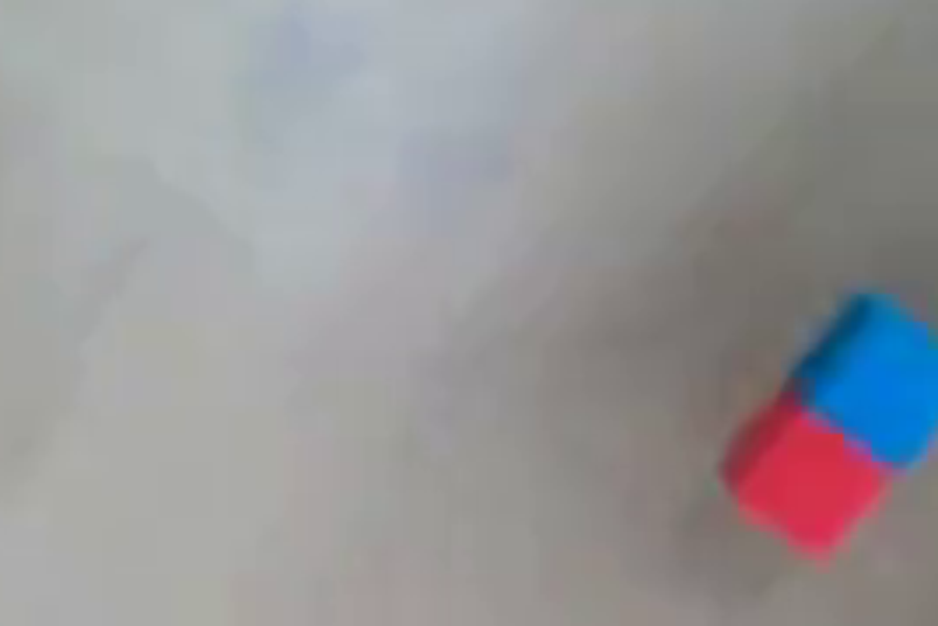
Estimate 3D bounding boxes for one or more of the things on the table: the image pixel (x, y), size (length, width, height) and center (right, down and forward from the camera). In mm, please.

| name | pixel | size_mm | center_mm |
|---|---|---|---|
| red cube | [792, 473] | [38, 35, 35] | [101, 47, 410] |

